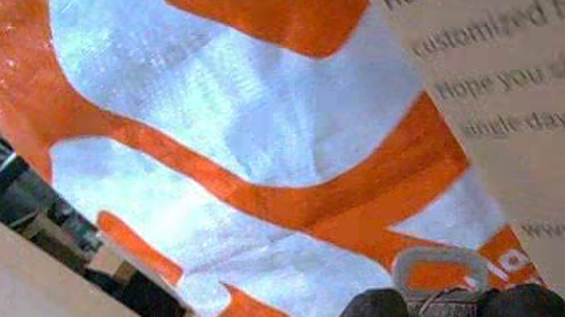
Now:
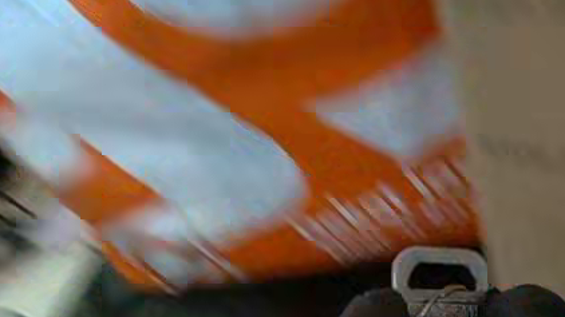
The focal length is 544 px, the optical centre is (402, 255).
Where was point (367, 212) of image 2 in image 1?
hidden
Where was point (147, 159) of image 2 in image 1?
[276, 292]
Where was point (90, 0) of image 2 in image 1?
[217, 185]
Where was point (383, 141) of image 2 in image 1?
[456, 239]
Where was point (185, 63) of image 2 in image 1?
[288, 213]
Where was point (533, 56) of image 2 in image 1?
[527, 155]
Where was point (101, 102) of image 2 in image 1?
[236, 255]
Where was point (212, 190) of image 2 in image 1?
[329, 308]
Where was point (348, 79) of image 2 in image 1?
[413, 197]
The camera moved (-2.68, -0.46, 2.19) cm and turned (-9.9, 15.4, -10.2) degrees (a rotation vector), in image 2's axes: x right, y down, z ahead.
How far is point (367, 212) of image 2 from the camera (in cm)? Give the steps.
Match in image 1: hidden, so can't triangulate
Depth ≈ 23.4 cm
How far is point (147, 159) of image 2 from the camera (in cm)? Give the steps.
Match in image 1: (276, 292)
Lens distortion: small
With the camera's turn undone = (276, 292) rotated by (9.9, -15.4, 10.2) degrees = (110, 157)
Parallax in x = 110 - 147 = -37 px
Pixels from centre = 110 - 402 = -292 px
Depth = (focal length × move right - pixels from centre × move ahead) / parallax = (544 × (-2.68) - (-292) × 2.19) / (-37) = (-1457.92 - (-639.48)) / (-37) = -818.44 / (-37) = 22.1 cm
